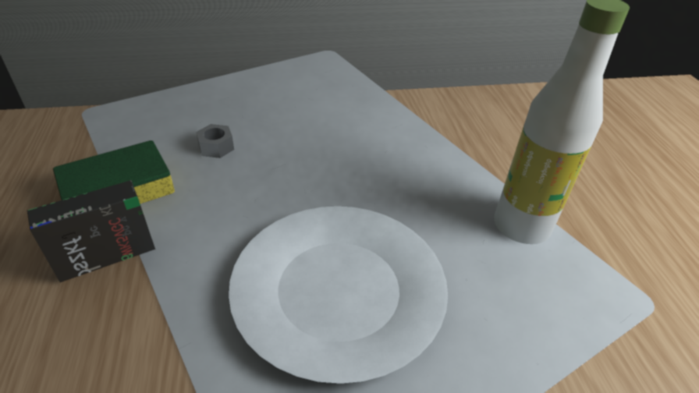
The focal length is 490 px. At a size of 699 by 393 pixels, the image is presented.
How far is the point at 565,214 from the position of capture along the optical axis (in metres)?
0.54

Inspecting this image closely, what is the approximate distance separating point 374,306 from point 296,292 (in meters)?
0.07

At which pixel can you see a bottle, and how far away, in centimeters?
(559,129), 40.8 centimeters

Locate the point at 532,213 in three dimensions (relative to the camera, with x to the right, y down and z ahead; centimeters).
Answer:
(17.5, 1.6, 47.1)

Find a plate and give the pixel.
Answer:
(338, 294)

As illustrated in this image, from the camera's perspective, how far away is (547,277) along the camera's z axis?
0.47 metres

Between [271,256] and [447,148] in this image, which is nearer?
[271,256]

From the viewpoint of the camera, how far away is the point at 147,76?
941 mm

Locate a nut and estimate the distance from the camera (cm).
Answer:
[217,145], 57.0 cm

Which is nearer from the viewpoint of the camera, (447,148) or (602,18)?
(602,18)

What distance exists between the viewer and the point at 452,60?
3.364ft

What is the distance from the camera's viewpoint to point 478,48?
101.7 cm

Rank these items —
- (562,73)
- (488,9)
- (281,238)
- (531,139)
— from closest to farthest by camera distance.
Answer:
(562,73), (531,139), (281,238), (488,9)

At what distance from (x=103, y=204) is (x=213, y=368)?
16.7cm

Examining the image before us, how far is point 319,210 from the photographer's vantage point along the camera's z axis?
0.50 metres

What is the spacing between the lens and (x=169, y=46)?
91.0 centimetres

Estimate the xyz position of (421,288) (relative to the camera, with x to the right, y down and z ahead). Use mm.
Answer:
(64, 82, 437)

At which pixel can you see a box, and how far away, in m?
(91, 230), 0.424 m

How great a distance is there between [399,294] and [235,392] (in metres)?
0.16

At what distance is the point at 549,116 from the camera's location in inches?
16.15

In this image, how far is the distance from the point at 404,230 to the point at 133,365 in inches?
10.39
